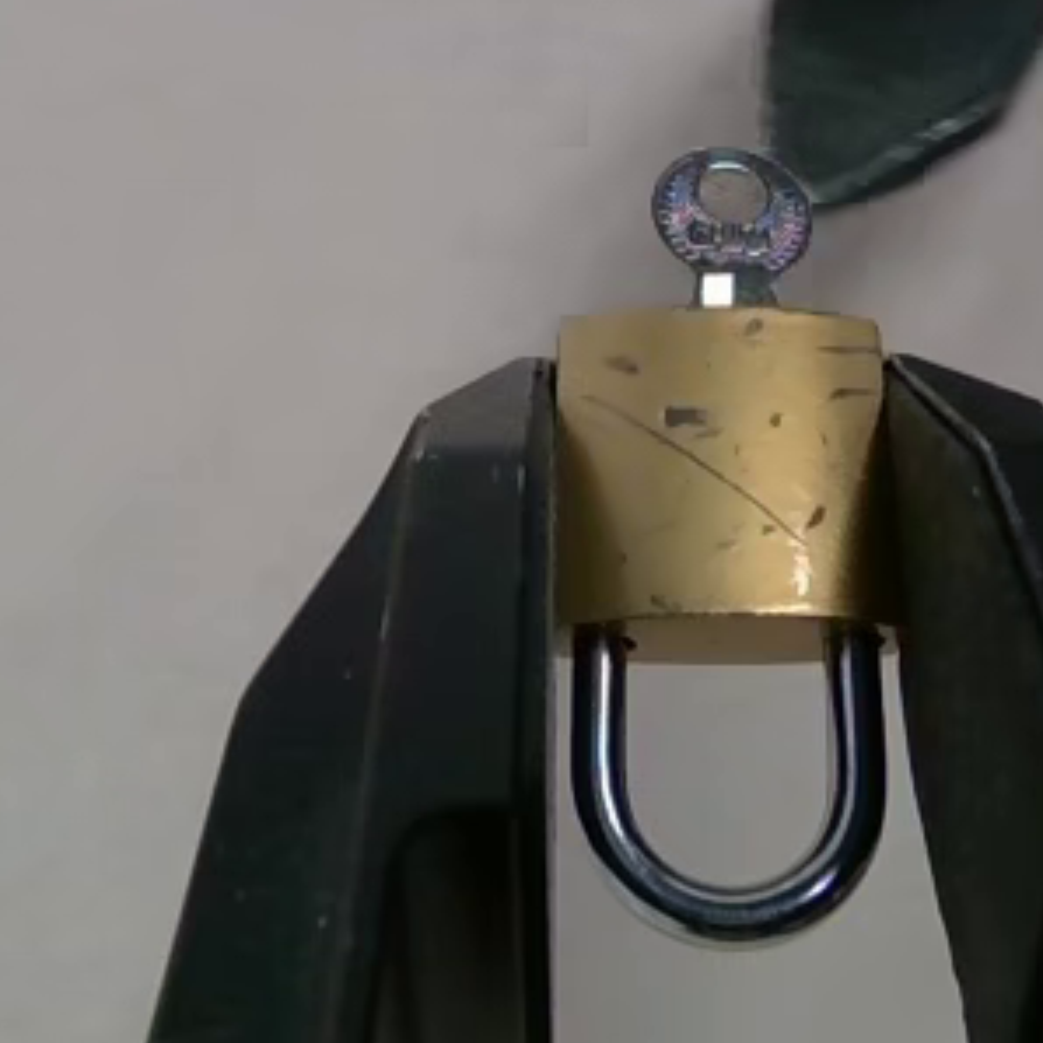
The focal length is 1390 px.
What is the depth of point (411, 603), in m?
0.071
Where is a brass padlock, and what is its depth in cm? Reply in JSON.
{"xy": [722, 418], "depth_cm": 9.6}
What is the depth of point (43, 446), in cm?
24.6
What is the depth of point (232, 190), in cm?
28.5
